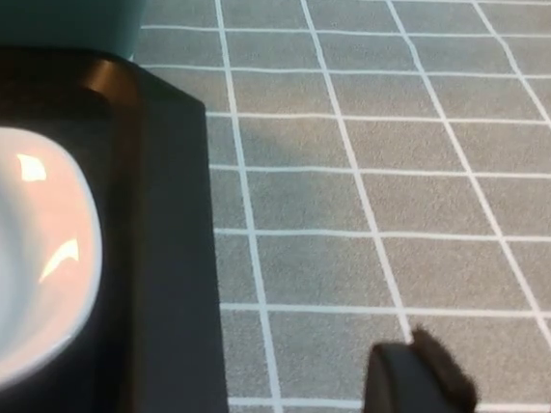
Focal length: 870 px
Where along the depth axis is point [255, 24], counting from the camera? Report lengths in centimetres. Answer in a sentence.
It's 46.7 cm away.
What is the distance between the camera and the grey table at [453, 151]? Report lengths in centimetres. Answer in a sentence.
The grey table at [453, 151] sits about 39.8 cm away.
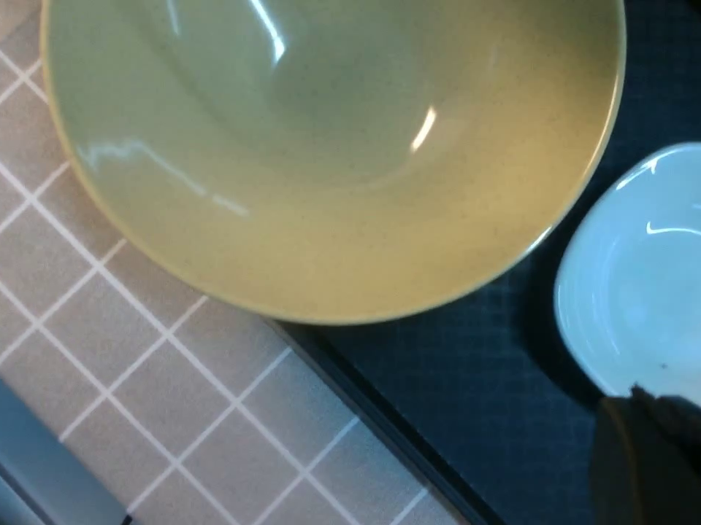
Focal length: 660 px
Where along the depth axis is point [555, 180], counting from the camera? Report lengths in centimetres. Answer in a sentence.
It's 25.1 cm away.
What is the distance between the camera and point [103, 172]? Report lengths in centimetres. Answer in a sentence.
Point [103, 172] sits about 26.3 cm away.
